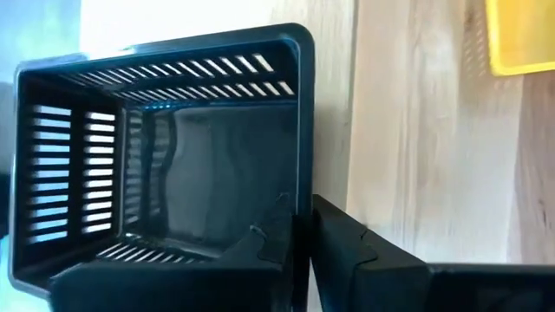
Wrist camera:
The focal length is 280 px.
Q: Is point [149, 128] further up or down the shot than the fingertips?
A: up
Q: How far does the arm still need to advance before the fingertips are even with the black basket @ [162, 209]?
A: ~88 millimeters
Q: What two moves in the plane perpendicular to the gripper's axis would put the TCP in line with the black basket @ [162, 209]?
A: left: 98 millimeters, down: 52 millimeters
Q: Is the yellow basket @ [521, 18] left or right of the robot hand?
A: right
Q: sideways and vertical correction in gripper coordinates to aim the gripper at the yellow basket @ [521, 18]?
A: right: 186 millimeters, up: 85 millimeters
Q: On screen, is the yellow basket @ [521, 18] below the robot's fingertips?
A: no
